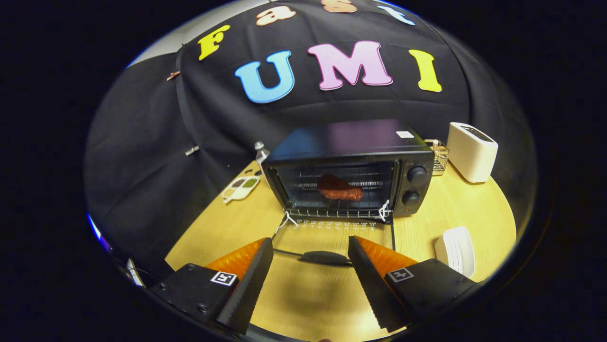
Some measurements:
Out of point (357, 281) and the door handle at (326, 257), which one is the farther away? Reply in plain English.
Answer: My answer is the door handle at (326, 257).
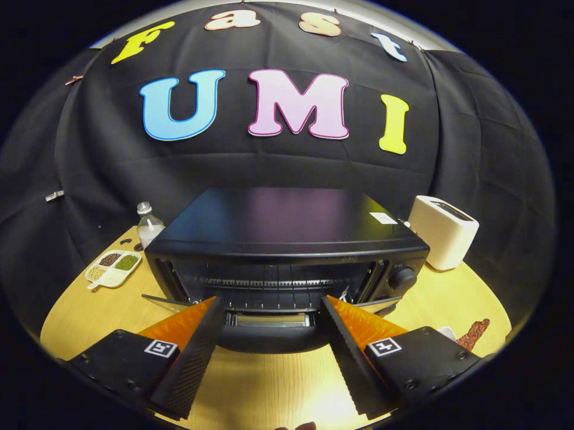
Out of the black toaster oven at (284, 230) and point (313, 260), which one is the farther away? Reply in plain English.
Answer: My answer is the black toaster oven at (284, 230).
